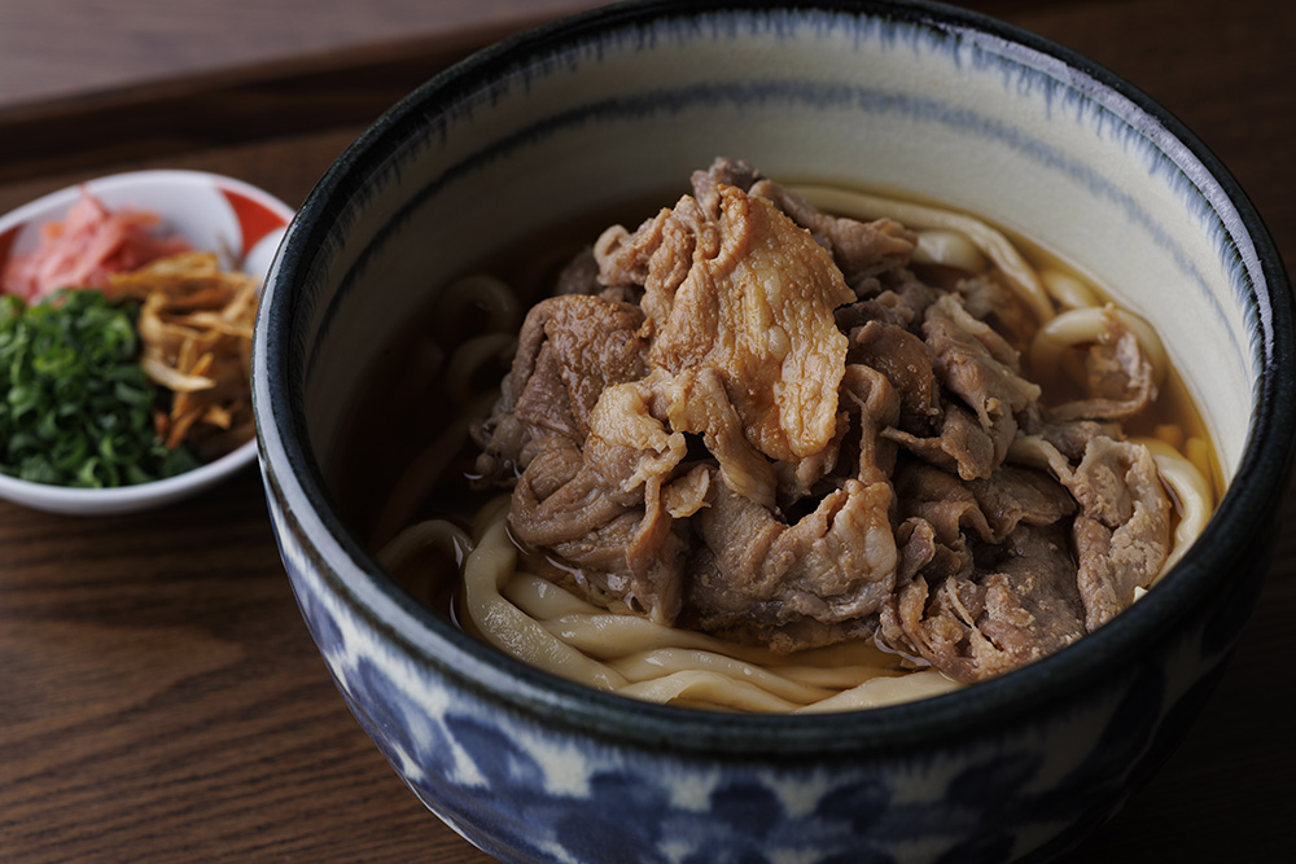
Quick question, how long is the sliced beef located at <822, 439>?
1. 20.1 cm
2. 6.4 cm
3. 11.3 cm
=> 3. 11.3 cm
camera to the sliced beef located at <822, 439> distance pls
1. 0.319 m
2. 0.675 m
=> 1. 0.319 m
